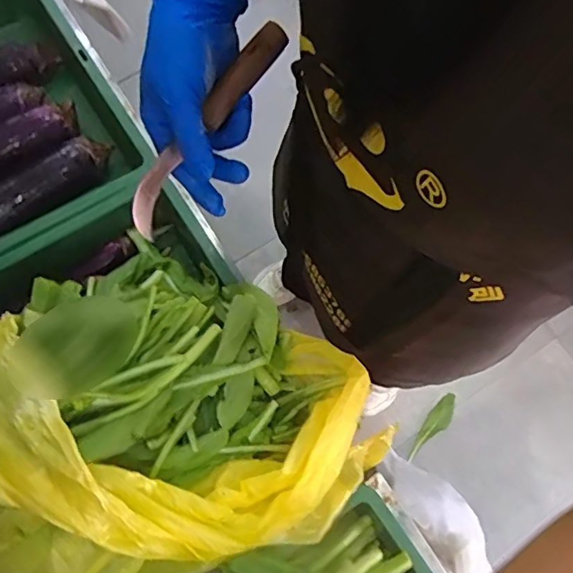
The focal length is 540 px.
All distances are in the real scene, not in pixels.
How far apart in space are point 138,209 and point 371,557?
400 mm

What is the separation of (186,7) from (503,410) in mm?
1053

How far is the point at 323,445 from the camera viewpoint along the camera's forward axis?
491 mm

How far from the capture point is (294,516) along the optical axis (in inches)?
18.51

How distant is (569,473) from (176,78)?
3.818 feet

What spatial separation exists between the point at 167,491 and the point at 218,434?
0.079 m

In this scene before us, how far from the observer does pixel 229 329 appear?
53.8 cm

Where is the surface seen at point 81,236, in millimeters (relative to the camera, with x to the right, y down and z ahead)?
(-229, -53, 616)

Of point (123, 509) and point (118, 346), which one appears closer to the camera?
point (123, 509)

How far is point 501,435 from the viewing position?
1147 mm

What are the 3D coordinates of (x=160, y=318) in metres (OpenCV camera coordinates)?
(-0.125, 0.034, 0.534)

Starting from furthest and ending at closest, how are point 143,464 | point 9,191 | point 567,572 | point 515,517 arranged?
point 515,517, point 9,191, point 143,464, point 567,572

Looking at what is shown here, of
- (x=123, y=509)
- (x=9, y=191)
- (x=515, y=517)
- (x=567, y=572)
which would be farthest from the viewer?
(x=515, y=517)

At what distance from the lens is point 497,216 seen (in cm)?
23.4

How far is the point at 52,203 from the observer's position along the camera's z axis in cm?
65.7

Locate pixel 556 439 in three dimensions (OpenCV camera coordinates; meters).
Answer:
(0.593, 0.338, 1.134)

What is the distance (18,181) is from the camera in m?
0.638

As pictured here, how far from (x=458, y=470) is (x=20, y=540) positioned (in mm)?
954

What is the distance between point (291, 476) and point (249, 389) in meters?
0.098

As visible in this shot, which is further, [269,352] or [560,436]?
[560,436]

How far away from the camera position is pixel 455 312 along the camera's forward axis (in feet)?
1.369

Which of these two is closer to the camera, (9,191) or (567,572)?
(567,572)

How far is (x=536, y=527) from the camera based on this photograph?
3.666 ft
